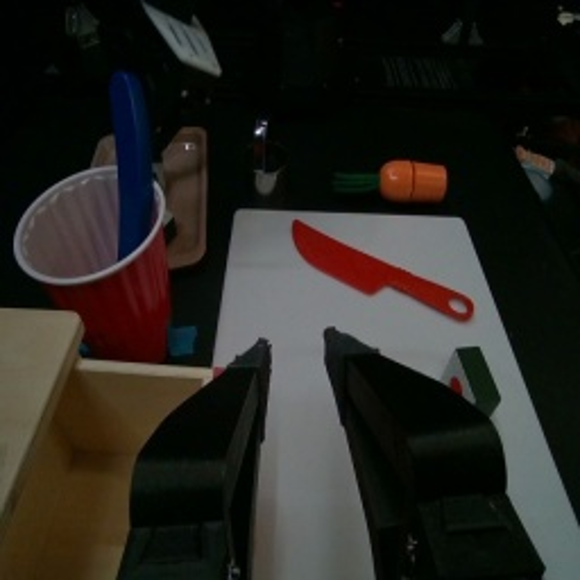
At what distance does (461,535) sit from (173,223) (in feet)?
1.139

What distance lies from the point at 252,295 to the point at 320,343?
73mm

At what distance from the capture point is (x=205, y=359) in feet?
0.951

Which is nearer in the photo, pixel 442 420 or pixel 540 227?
pixel 442 420

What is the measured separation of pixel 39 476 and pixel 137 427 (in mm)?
57

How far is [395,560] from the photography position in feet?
0.307

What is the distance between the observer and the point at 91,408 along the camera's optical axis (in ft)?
0.681

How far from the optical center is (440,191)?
379mm

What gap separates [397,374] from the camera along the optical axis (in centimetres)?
9.9

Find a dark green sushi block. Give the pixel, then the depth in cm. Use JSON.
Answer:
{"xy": [476, 374], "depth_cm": 24.3}

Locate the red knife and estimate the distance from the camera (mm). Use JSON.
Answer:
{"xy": [374, 266], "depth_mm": 340}

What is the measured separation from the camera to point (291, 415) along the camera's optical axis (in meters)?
0.265

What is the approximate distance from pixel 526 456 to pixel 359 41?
22.40 inches

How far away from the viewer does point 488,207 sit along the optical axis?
1.294 ft

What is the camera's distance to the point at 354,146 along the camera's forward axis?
1.494 ft

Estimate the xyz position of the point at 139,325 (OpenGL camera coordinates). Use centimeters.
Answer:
(-10.5, -1.5, -24.3)

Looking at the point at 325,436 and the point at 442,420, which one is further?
the point at 325,436

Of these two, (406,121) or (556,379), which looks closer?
(556,379)

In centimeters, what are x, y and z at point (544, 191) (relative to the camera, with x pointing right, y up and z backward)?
(46.4, 14.4, -63.1)
